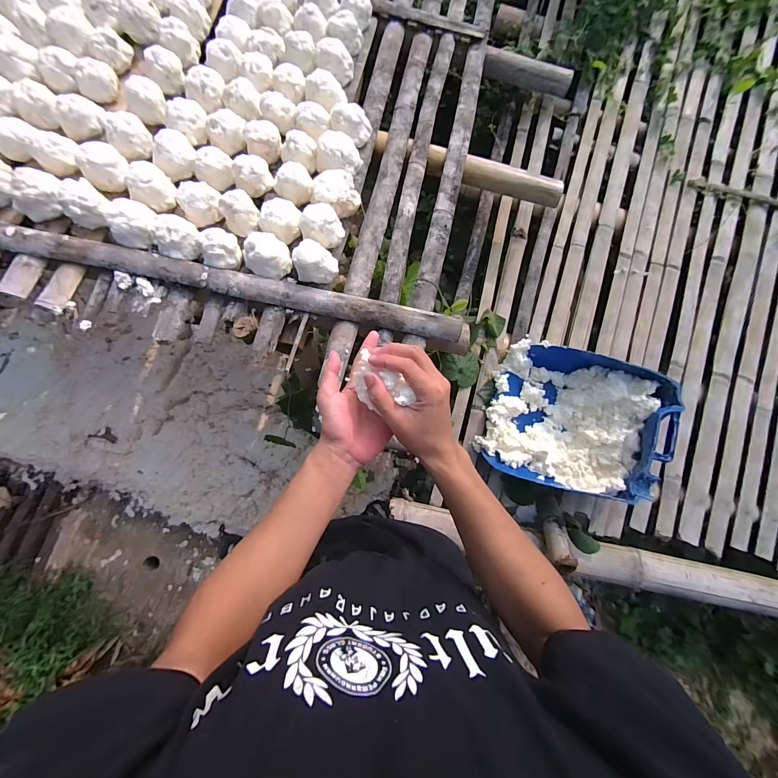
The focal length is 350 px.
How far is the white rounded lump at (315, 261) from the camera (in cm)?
62.9
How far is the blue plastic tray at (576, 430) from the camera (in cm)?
76.5
